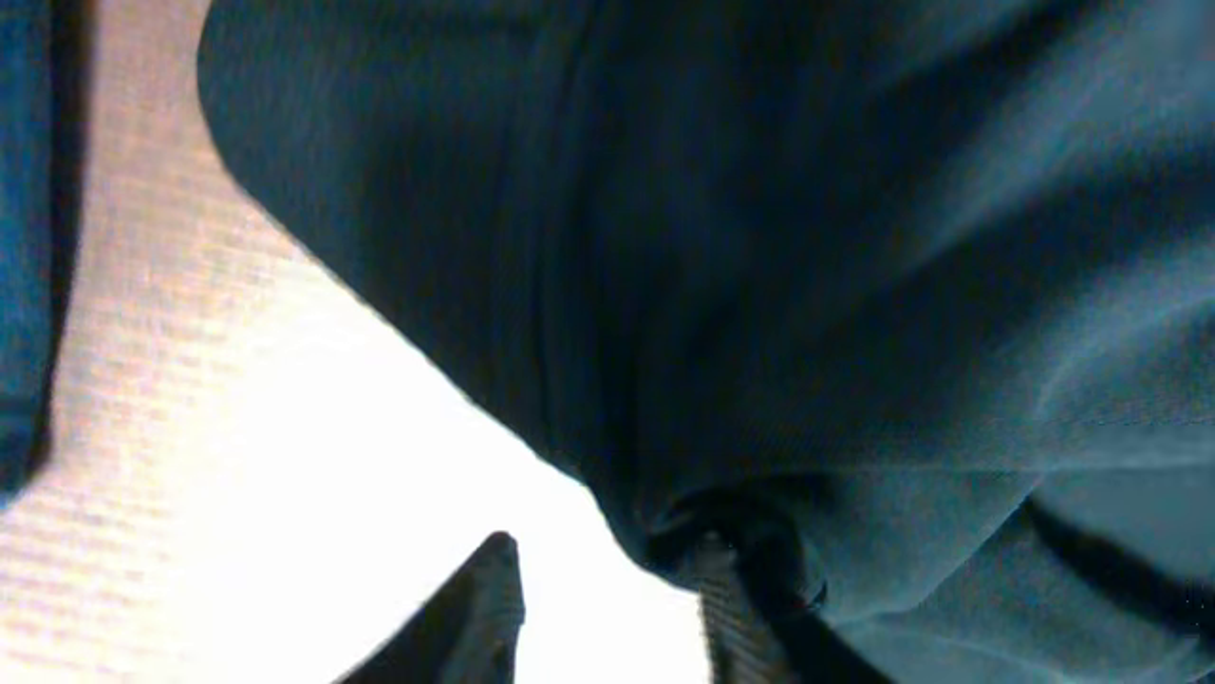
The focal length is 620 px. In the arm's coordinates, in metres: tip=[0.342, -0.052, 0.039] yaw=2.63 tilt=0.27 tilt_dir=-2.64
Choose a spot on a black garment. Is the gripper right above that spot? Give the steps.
Black garment: pixel (786, 240)
Where the gripper would land: (586, 480)
Error right in the picture ≈ 0.039 m
Error up in the picture ≈ 0.047 m
Picture right, in the arm's axes = (cos(yaw), sin(yaw)) = (cos(2.63), sin(2.63)) = (-0.872, 0.490)
Picture up, in the arm's axes = (-sin(yaw), cos(yaw)) = (-0.490, -0.872)
Move = error right * picture right + error up * picture up = 0.039 * (-0.872, 0.490) + 0.047 * (-0.490, -0.872) = (-0.057, -0.022) m
Target = tip + move = (0.342, -0.052) + (-0.057, -0.022) = (0.285, -0.074) m
Distance to move = sqrt((-0.057)^2 + (-0.022)^2) = 0.061 m
Lined up (within 0.02 m)? 0.061 >= 0.02, so no
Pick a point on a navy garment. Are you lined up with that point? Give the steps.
Navy garment: pixel (35, 73)
Where the gripper would land: (586, 480)
Error right in the picture ≈ -0.089 m
Error up in the picture ≈ 0.074 m
Picture right, in the arm's axes = (cos(yaw), sin(yaw)) = (cos(2.63), sin(2.63)) = (-0.872, 0.490)
Picture up, in the arm's axes = (-sin(yaw), cos(yaw)) = (-0.490, -0.872)
Move = error right * picture right + error up * picture up = -0.089 * (-0.872, 0.490) + 0.074 * (-0.490, -0.872) = (0.041, -0.108) m
Target = tip + move = (0.342, -0.052) + (0.041, -0.108) = (0.383, -0.160) m
Distance to move = sqrt(0.041^2 + (-0.108)^2) = 0.116 m
Lined up (within 0.02 m)? 0.116 >= 0.02, so no
